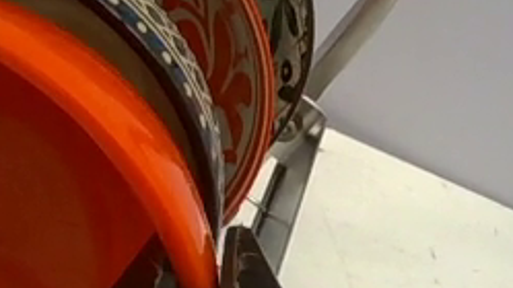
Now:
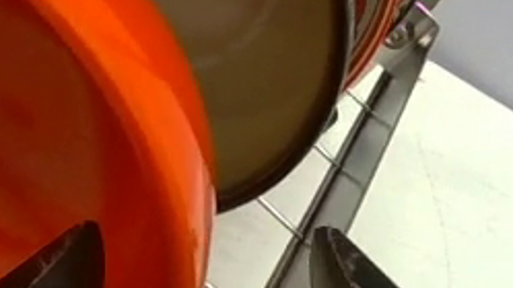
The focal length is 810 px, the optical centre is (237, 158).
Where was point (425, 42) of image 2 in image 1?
[315, 131]
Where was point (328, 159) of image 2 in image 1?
hidden
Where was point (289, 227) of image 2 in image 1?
out of view
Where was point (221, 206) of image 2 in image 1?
out of view
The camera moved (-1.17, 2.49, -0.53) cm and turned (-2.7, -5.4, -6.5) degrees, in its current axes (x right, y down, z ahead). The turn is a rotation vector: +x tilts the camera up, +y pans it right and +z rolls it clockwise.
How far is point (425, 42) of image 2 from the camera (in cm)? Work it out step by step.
Same point in image 1: (315, 131)
Lens distortion: small
Without the rotation = (315, 131) rotated by (2.7, 5.4, 6.5) degrees = (398, 106)
Shift in y = 106 - 42 = 64 px
Pixels from centre = 106 - 158 = -52 px
Depth = (focal length * move down - pixels from centre * move ahead) / shift = (810 * 2.49 - (-52) * (-0.53)) / 64 = (2016.9 - 27.56) / 64 = 1989.34 / 64 = 31.1 cm
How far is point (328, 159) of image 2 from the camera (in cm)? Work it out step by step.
Same point in image 1: hidden, so can't triangulate
Depth ~ 34.2 cm
